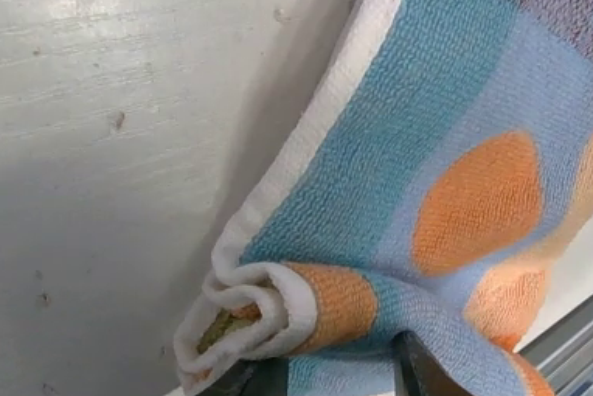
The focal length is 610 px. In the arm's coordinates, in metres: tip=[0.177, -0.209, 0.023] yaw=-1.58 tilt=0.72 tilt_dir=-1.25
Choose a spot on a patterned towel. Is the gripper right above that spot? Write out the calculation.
Patterned towel: pixel (539, 16)
Where the gripper would land: (341, 337)
Gap right in the picture: about 0.062 m
Gap up in the picture: about 0.066 m
Picture right, in the arm's axes = (cos(yaw), sin(yaw)) = (cos(-1.58), sin(-1.58)) = (-0.009, -1.000)
Picture up, in the arm's axes = (-sin(yaw), cos(yaw)) = (1.000, -0.009)
Move = gap right * picture right + gap up * picture up = 0.062 * (-0.009, -1.000) + 0.066 * (1.000, -0.009) = (0.065, -0.063) m
New position = tip + move = (0.177, -0.209) + (0.065, -0.063) = (0.242, -0.272) m
Distance to move = sqrt(0.065^2 + (-0.063)^2) = 0.091 m
Lined up (within 0.02 m)? 0.091 >= 0.02, so no
